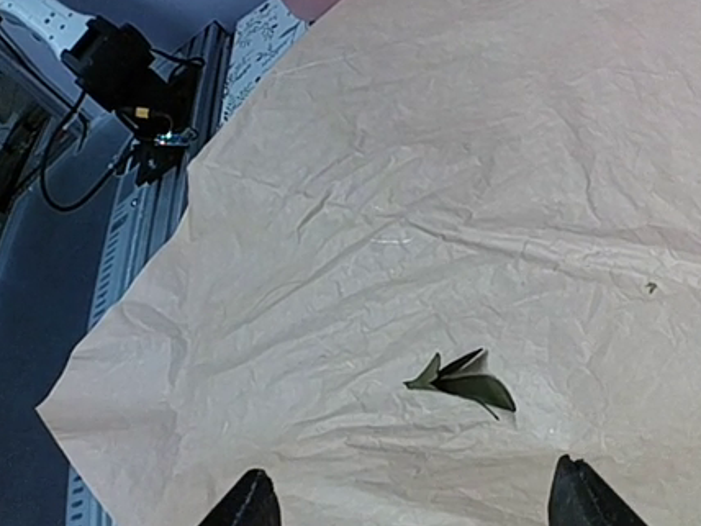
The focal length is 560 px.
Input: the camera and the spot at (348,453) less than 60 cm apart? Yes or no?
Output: yes
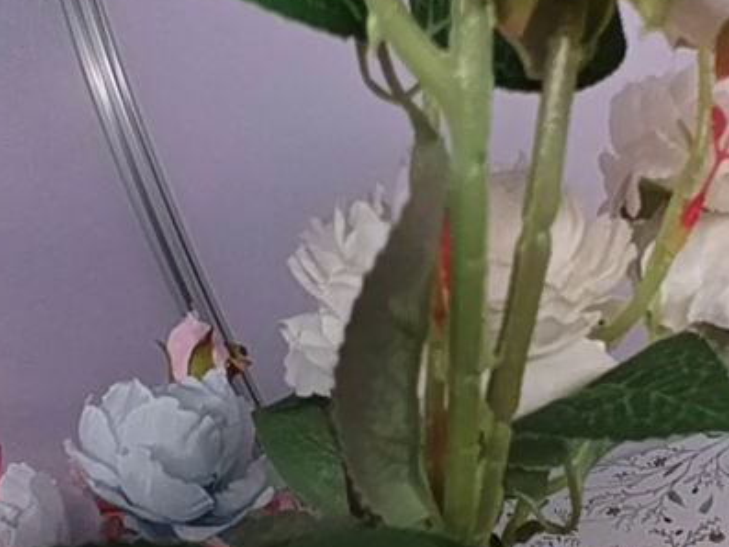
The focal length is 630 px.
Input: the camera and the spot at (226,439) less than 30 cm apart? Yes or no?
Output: yes
